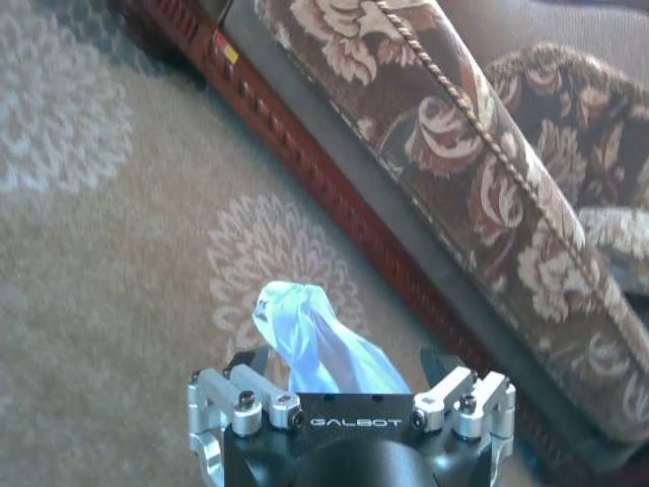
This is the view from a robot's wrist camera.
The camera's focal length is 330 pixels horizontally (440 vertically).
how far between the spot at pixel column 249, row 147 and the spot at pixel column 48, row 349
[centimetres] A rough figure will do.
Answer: 55 centimeters
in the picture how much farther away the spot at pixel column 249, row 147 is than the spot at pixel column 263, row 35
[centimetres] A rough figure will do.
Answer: 19 centimeters
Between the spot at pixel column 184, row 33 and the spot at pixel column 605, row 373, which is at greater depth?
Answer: the spot at pixel column 605, row 373
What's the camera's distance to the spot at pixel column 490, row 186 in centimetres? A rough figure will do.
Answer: 65 centimeters
